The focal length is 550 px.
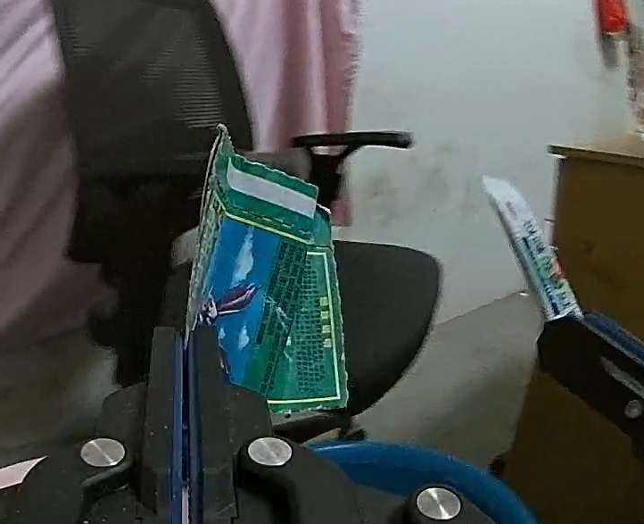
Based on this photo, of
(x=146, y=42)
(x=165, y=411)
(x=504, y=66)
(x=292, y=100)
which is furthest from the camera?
(x=504, y=66)

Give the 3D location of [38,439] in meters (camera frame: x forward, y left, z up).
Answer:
(1.098, 0.625, -0.431)

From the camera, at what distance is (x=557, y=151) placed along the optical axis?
754mm

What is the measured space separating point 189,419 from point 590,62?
2.828 meters

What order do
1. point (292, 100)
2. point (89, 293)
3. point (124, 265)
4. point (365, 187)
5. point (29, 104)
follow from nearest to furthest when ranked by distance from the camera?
1. point (124, 265)
2. point (29, 104)
3. point (89, 293)
4. point (292, 100)
5. point (365, 187)

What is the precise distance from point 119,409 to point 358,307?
632 mm

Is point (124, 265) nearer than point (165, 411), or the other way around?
point (165, 411)

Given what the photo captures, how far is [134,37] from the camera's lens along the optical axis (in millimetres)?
748

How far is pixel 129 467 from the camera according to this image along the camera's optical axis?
0.242 feet

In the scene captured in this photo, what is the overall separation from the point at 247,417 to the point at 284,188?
0.234 feet

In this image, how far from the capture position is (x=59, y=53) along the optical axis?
23.18 inches

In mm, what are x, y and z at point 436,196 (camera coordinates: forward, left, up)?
(1730, -373, 198)

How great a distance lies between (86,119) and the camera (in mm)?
617

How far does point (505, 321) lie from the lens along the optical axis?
6.425ft

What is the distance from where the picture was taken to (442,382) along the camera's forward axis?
155.4 centimetres

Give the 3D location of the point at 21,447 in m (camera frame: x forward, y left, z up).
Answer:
(1.072, 0.657, -0.449)

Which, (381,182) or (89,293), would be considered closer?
(89,293)

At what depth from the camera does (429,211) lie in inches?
67.70

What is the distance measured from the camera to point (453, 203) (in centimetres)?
179.2

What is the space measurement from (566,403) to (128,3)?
0.941 meters

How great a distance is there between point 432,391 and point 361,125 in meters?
0.756

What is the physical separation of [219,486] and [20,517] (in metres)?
0.029

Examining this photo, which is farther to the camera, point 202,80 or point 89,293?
point 89,293
